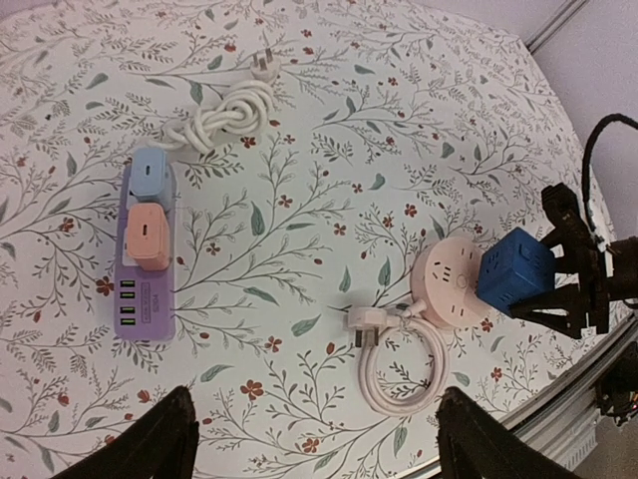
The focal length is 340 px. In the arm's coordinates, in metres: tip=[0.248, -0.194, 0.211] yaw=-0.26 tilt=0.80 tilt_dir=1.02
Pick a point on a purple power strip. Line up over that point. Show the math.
Purple power strip: pixel (144, 274)
Spot straight below the gripper: (249, 366)
Gap right in the picture ≈ -0.095 m
Gap up in the picture ≈ 0.069 m
Picture right, in the arm's axes = (cos(yaw), sin(yaw)) = (cos(-0.26), sin(-0.26)) = (0.966, -0.257)
Picture up, in the arm's axes = (-sin(yaw), cos(yaw)) = (0.257, 0.966)
Move = gap right × picture right + gap up × picture up = -0.095 × (0.966, -0.257) + 0.069 × (0.257, 0.966) = (-0.074, 0.091) m
Target = tip + move = (0.248, -0.194) + (-0.074, 0.091) = (0.174, -0.103) m
Distance to move = √((-0.074)² + 0.091²) = 0.117 m
Lined up already (within 0.02 m)? 0.117 ≥ 0.02, so no
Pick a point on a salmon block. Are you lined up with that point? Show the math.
Salmon block: pixel (151, 235)
Spot straight below the gripper: (249, 366)
Gap right in the picture ≈ -0.084 m
Gap up in the picture ≈ 0.091 m
Picture right, in the arm's axes = (cos(yaw), sin(yaw)) = (cos(-0.26), sin(-0.26)) = (0.966, -0.257)
Picture up, in the arm's axes = (-sin(yaw), cos(yaw)) = (0.257, 0.966)
Move = gap right × picture right + gap up × picture up = -0.084 × (0.966, -0.257) + 0.091 × (0.257, 0.966) = (-0.058, 0.109) m
Target = tip + move = (0.248, -0.194) + (-0.058, 0.109) = (0.190, -0.085) m
Distance to move = √((-0.058)² + 0.109²) = 0.123 m
Lined up (within 0.02 m)? 0.123 ≥ 0.02, so no
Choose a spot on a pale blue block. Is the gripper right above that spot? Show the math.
Pale blue block: pixel (153, 175)
Spot straight below the gripper: (249, 366)
Gap right in the picture ≈ -0.091 m
Gap up in the picture ≈ 0.139 m
Picture right, in the arm's axes = (cos(yaw), sin(yaw)) = (cos(-0.26), sin(-0.26)) = (0.966, -0.257)
Picture up, in the arm's axes = (-sin(yaw), cos(yaw)) = (0.257, 0.966)
Move = gap right × picture right + gap up × picture up = -0.091 × (0.966, -0.257) + 0.139 × (0.257, 0.966) = (-0.052, 0.158) m
Target = tip + move = (0.248, -0.194) + (-0.052, 0.158) = (0.196, -0.036) m
Distance to move = √((-0.052)² + 0.158²) = 0.166 m
Lined up (within 0.02 m)? 0.166 ≥ 0.02, so no
